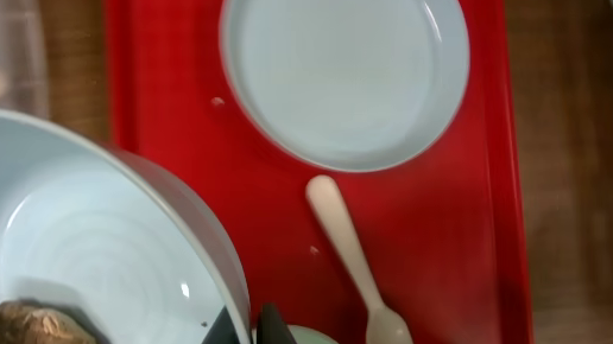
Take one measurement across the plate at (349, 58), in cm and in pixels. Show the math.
Actual size ≈ 18.3 cm
Opposite edges: (226, 71), (467, 71)
Size in pixels = 467 − 226 = 241 px
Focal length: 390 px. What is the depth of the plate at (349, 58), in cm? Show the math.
Distance from the camera = focal length × actual size / size in pixels = 390 × 18.3 / 241 = 29.6 cm
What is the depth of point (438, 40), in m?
0.30
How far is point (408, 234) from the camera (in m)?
0.30
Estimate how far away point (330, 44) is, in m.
0.29
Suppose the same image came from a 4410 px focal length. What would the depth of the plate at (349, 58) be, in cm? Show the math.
Distance from the camera = focal length × actual size / size in pixels = 4410 × 18.3 / 241 = 334.9 cm
